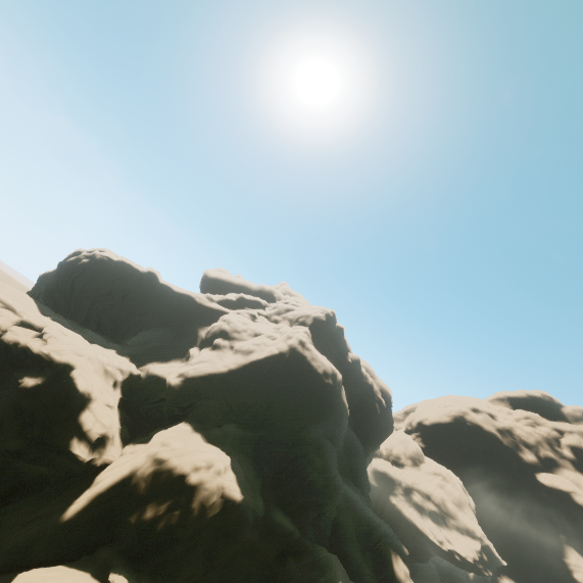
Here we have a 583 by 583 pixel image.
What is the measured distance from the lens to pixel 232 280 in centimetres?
6982

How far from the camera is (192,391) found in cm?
3477

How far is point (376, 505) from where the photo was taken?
79565mm

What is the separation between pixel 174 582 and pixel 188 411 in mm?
13716

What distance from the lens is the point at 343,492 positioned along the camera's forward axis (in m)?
43.6

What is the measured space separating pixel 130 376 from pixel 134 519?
15432 millimetres

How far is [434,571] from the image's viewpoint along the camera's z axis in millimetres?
79256

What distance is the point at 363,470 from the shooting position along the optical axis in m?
56.0

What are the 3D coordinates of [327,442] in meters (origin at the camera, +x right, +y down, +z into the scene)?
(4.52, 19.50, 42.16)

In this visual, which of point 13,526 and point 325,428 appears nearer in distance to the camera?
point 13,526

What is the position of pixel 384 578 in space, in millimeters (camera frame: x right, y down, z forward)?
(10957, 34136, 39238)

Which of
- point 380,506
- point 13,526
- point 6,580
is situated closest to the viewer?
point 6,580

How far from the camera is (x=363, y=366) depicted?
72383 mm

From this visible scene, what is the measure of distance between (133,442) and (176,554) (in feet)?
34.3

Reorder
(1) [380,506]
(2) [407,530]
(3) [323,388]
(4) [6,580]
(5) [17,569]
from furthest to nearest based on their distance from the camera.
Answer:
(1) [380,506] → (2) [407,530] → (3) [323,388] → (5) [17,569] → (4) [6,580]

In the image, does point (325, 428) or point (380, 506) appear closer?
point (325, 428)

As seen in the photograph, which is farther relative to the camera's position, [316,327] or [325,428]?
[316,327]

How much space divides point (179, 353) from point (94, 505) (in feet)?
66.1

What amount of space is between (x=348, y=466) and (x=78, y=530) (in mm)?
41480

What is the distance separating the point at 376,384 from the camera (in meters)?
69.1

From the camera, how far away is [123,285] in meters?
48.9

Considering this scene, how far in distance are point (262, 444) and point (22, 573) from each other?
21680mm

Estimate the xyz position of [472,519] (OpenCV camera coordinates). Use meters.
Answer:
(39.12, 49.63, 72.08)
